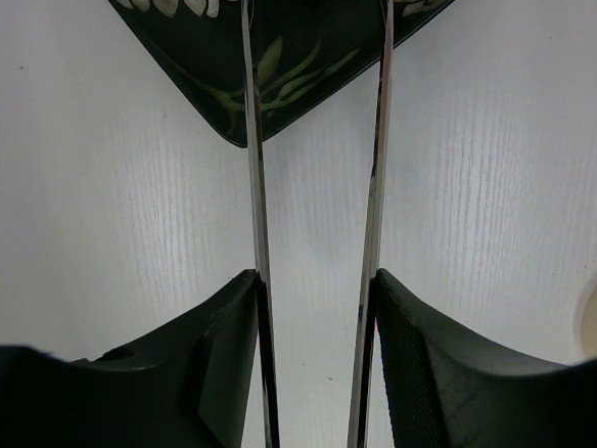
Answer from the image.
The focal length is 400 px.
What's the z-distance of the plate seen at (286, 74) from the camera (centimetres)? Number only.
21.3
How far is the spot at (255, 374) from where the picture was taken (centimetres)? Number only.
28.0
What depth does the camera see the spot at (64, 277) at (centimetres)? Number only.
27.0
